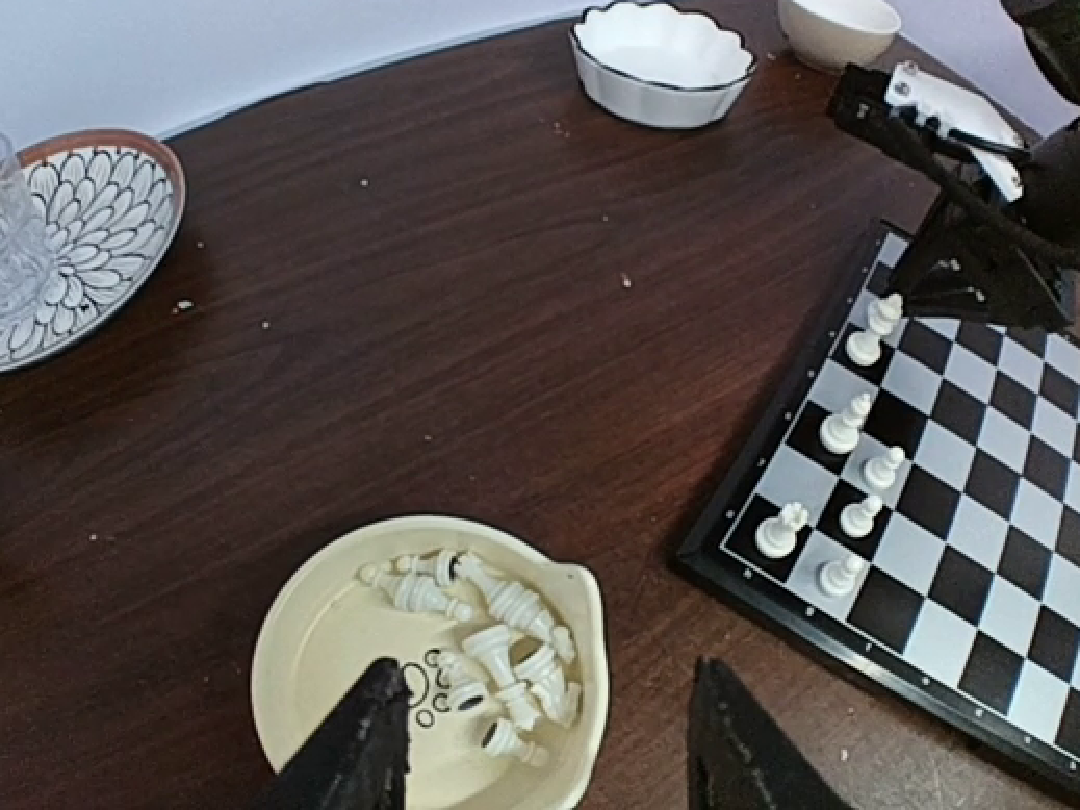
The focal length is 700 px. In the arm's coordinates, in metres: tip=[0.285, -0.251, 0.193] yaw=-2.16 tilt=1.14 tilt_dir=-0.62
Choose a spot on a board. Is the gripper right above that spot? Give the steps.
Board: at (1012, 606)
Where the gripper would land: (519, 778)
Gap right in the image ≈ 0.230 m
Gap up in the image ≈ 0.052 m
Image right, in the arm's axes = (cos(yaw), sin(yaw)) = (cos(-2.16), sin(-2.16)) = (-0.556, -0.831)
Image up, in the arm's axes = (-sin(yaw), cos(yaw)) = (0.831, -0.556)
Move = gap right × image right + gap up × image up = 0.230 × (-0.556, -0.831) + 0.052 × (0.831, -0.556) = (-0.085, -0.220) m
New position = tip + move = (0.285, -0.251) + (-0.085, -0.220) = (0.200, -0.471) m
Length of the move = √((-0.085)² + (-0.220)²) = 0.236 m
Lined up (within 0.02 m)? 0.236 ≥ 0.02, so no
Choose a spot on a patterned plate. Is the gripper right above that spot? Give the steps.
Patterned plate: at (111, 186)
Where the gripper would land: (519, 778)
Gap right in the image ≈ -0.280 m
Gap up in the image ≈ 0.312 m
Image right, in the arm's axes = (cos(yaw), sin(yaw)) = (cos(-2.16), sin(-2.16)) = (-0.556, -0.831)
Image up, in the arm's axes = (-sin(yaw), cos(yaw)) = (0.831, -0.556)
Move = gap right × image right + gap up × image up = -0.280 × (-0.556, -0.831) + 0.312 × (0.831, -0.556) = (0.415, 0.059) m
New position = tip + move = (0.285, -0.251) + (0.415, 0.059) = (0.700, -0.192) m
Length of the move = √(0.415² + 0.059²) = 0.419 m
Lined up (within 0.02 m)? 0.419 ≥ 0.02, so no
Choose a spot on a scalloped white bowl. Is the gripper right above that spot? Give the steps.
Scalloped white bowl: at (664, 86)
Where the gripper would land: (519, 778)
Gap right in the image ≈ 0.086 m
Gap up in the image ≈ 0.397 m
Image right, in the arm's axes = (cos(yaw), sin(yaw)) = (cos(-2.16), sin(-2.16)) = (-0.556, -0.831)
Image up, in the arm's axes = (-sin(yaw), cos(yaw)) = (0.831, -0.556)
Move = gap right × image right + gap up × image up = 0.086 × (-0.556, -0.831) + 0.397 × (0.831, -0.556) = (0.282, -0.292) m
New position = tip + move = (0.285, -0.251) + (0.282, -0.292) = (0.567, -0.543) m
Length of the move = √(0.282² + (-0.292)²) = 0.406 m
Lined up (within 0.02 m)? 0.406 ≥ 0.02, so no
